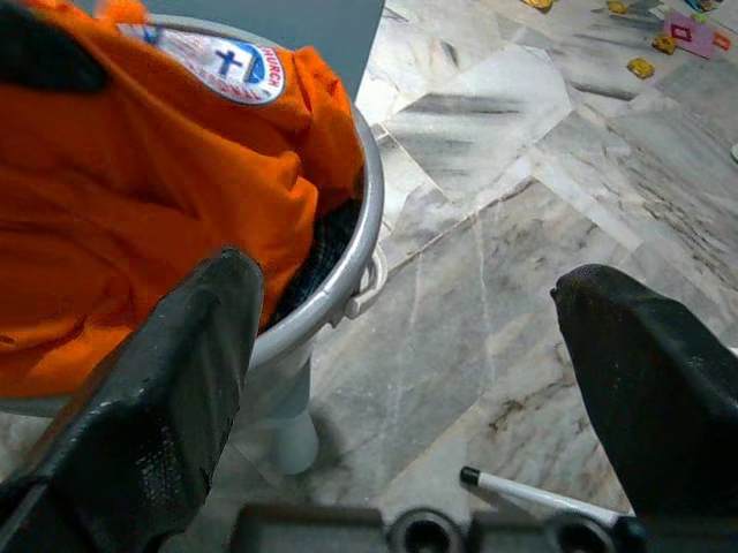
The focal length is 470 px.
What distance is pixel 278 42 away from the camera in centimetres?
42.0

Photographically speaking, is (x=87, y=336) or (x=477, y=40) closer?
(x=87, y=336)

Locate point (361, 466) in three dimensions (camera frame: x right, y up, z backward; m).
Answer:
(-0.010, -0.310, -0.747)

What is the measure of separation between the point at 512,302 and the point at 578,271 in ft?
2.896

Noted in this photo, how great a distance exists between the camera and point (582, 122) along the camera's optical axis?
124.9cm

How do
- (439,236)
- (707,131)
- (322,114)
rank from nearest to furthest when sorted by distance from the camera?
(322,114)
(439,236)
(707,131)

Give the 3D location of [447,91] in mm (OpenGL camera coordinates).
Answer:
(212, 479, -1230)

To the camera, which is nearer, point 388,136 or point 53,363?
point 53,363

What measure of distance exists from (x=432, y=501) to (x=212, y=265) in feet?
2.471

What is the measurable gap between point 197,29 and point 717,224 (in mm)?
1254

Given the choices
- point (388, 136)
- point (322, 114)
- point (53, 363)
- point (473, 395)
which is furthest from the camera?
point (388, 136)

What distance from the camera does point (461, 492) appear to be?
74.9 centimetres

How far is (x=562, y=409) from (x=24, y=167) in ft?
2.843

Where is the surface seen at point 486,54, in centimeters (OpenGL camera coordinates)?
(34.0, 62.5, -133.2)

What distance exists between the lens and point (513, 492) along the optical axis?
2.436 feet

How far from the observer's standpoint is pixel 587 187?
113.3 cm

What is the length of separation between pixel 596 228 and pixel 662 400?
1.122m

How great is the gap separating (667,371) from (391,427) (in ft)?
2.491

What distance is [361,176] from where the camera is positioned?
1.052 feet

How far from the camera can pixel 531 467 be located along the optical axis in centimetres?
78.8

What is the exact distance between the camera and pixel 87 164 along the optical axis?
22.3 centimetres

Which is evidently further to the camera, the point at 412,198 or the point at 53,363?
the point at 412,198

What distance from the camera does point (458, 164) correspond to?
110.9 centimetres
